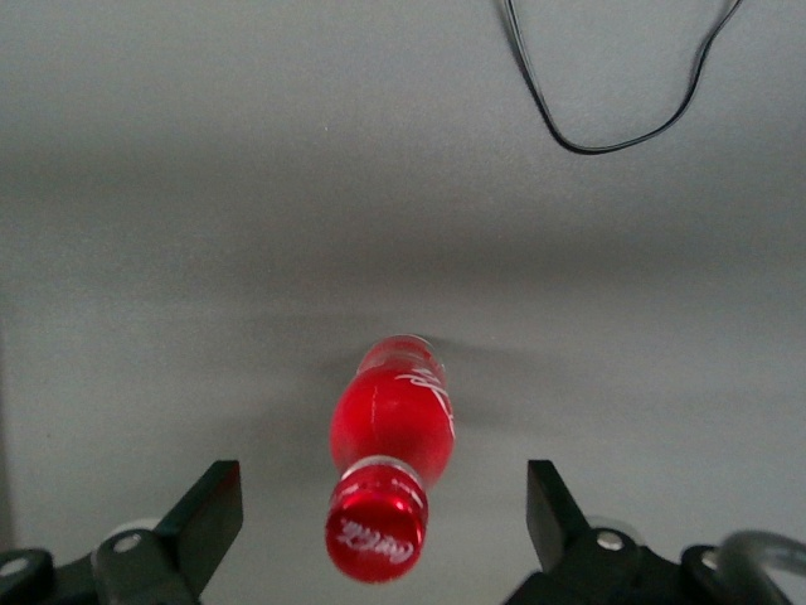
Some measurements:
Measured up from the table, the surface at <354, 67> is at 0.0 centimeters.
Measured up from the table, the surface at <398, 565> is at 17.9 centimeters.
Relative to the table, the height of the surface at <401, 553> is 17.9 centimeters.
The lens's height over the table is 29.4 centimeters.
